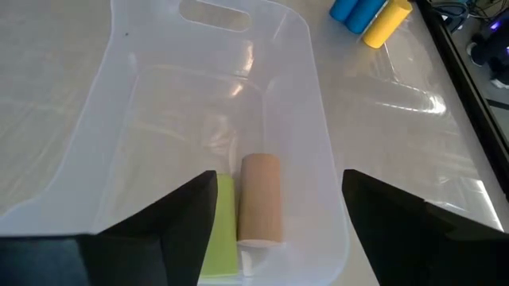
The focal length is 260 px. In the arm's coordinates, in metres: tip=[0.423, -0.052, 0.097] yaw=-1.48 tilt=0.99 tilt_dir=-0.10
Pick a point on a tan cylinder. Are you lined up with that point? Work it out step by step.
Tan cylinder: pixel (261, 199)
Where the gripper would land, going straight down: (240, 231)
Error right in the picture: about 0.013 m
Error up in the picture: about 0.021 m
Picture right, in the arm's axes = (cos(yaw), sin(yaw)) = (cos(-1.48), sin(-1.48)) = (0.091, -0.996)
Picture up, in the arm's axes = (-sin(yaw), cos(yaw)) = (0.996, 0.091)
Move = error right * picture right + error up * picture up = 0.013 * (0.091, -0.996) + 0.021 * (0.996, 0.091) = (0.022, -0.011) m
Target = tip + move = (0.423, -0.052) + (0.022, -0.011) = (0.445, -0.063) m
Length of the move = sqrt(0.022^2 + (-0.011)^2) = 0.025 m
Lined up (within 0.02 m)? 0.025 >= 0.02, so no
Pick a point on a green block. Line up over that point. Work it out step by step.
Green block: pixel (221, 230)
Where the gripper would land, going straight down: (240, 231)
Error right in the picture: about -0.012 m
Error up in the picture: about -0.002 m
Picture right, in the arm's axes = (cos(yaw), sin(yaw)) = (cos(-1.48), sin(-1.48)) = (0.091, -0.996)
Picture up, in the arm's axes = (-sin(yaw), cos(yaw)) = (0.996, 0.091)
Move = error right * picture right + error up * picture up = -0.012 * (0.091, -0.996) + (-0.002) * (0.996, 0.091) = (-0.003, 0.012) m
Target = tip + move = (0.423, -0.052) + (-0.003, 0.012) = (0.420, -0.040) m
Length of the move = sqrt((-0.003)^2 + 0.012^2) = 0.012 m
Lined up already (within 0.02 m)? 0.012 < 0.02, so yes
